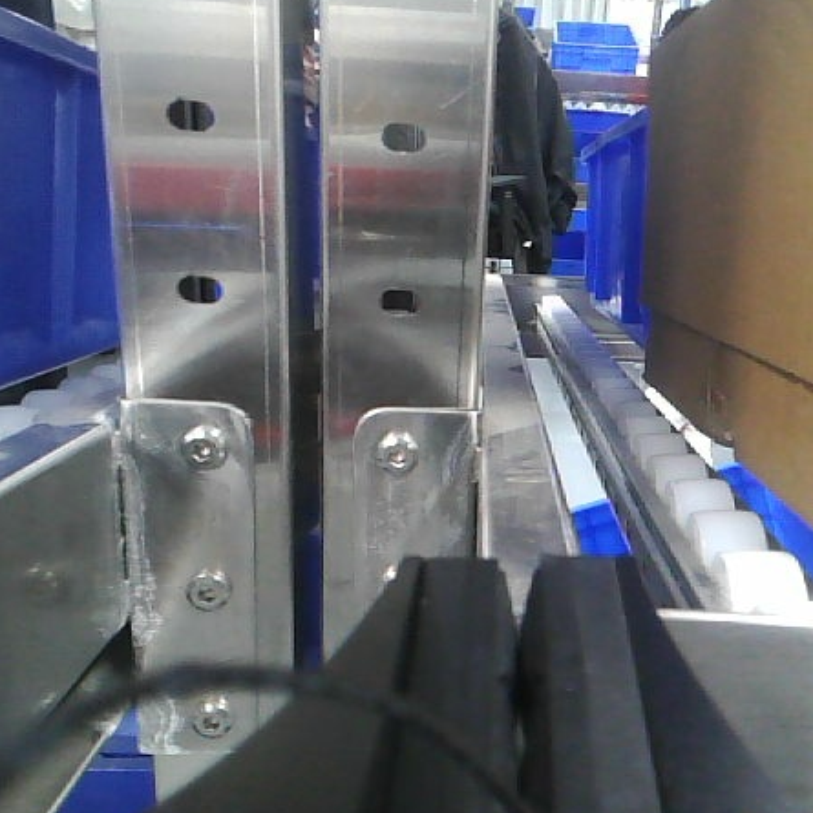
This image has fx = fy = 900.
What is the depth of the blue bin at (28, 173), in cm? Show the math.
True size ≈ 17.2 cm
Edges: (28, 21), (28, 379)
Apparent size = 379 - 21 = 358 px
Depth = focal length × true size / apparent size = 900 × 17.2 / 358 = 43.2 cm
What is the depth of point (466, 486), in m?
0.295
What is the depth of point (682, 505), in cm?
31.1
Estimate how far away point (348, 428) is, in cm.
28.5
